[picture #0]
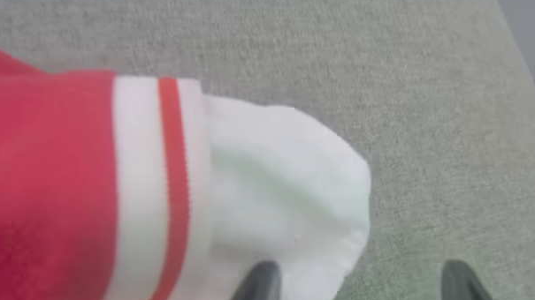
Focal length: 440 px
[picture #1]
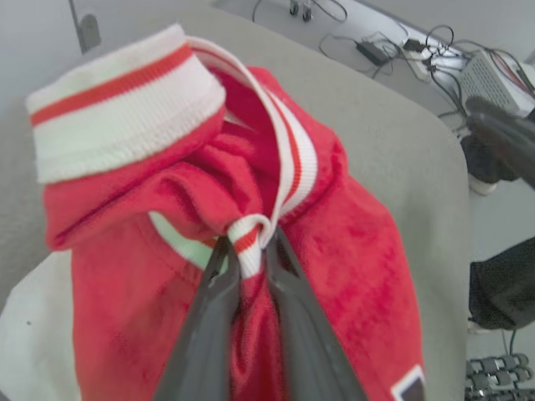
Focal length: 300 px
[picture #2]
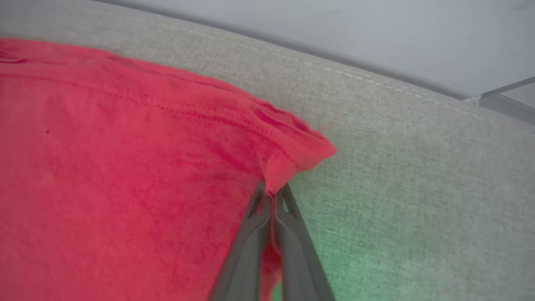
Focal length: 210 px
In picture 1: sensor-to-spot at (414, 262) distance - 14 inches.
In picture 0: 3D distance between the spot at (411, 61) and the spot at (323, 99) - 2 inches.
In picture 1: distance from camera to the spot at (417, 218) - 15 inches.
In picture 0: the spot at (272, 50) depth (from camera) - 8 inches.
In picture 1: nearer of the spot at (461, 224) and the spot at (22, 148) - The spot at (22, 148).
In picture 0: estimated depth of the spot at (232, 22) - 8 inches.
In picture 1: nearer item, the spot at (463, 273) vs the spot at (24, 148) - The spot at (24, 148).
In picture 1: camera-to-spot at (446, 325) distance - 12 inches.
